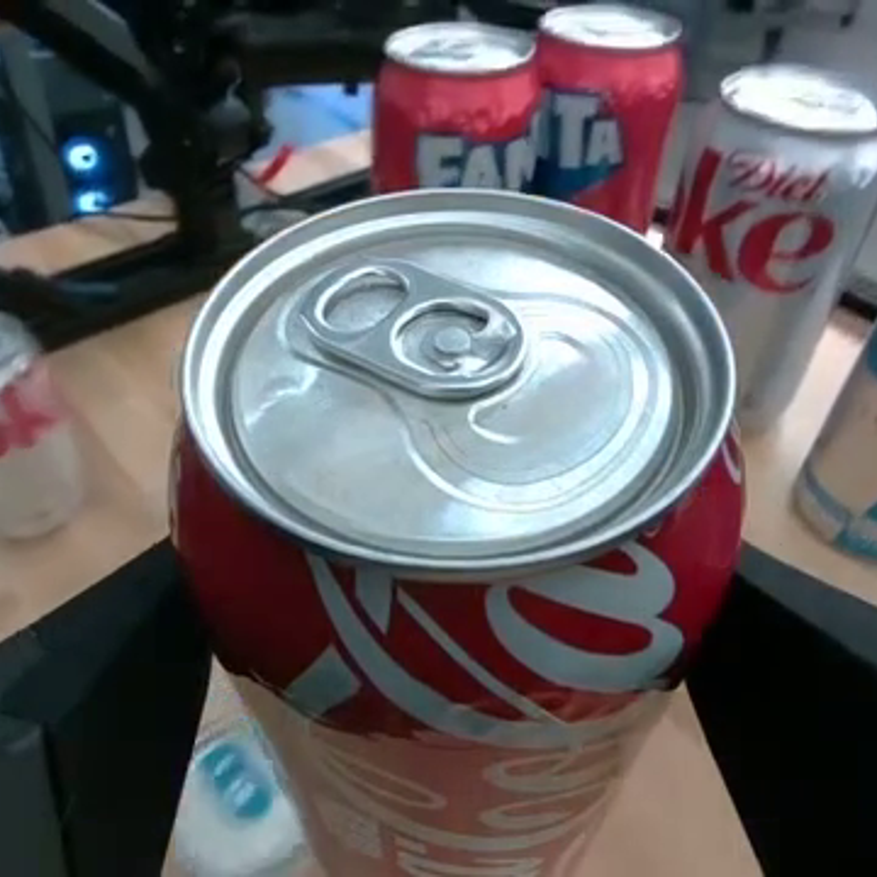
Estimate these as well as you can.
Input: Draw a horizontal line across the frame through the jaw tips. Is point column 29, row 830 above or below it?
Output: In the frame, point column 29, row 830 is below the jaw tips.
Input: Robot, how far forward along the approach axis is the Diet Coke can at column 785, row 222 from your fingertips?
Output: I'd say 16.3cm.
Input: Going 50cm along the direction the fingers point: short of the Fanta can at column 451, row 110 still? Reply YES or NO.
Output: NO
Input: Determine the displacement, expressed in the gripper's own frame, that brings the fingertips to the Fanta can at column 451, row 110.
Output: Move the gripper 1.0cm right, 6.6cm up and 20.5cm forward.
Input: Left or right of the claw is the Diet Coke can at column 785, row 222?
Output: Confirmed: right.
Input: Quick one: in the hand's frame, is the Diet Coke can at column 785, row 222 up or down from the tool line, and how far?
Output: The gripper should go 3.2cm up.
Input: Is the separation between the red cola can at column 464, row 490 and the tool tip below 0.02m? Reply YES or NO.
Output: NO
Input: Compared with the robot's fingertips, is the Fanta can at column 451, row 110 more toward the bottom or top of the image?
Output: The Fanta can at column 451, row 110 is closer to the top edge than the robot's fingertips.
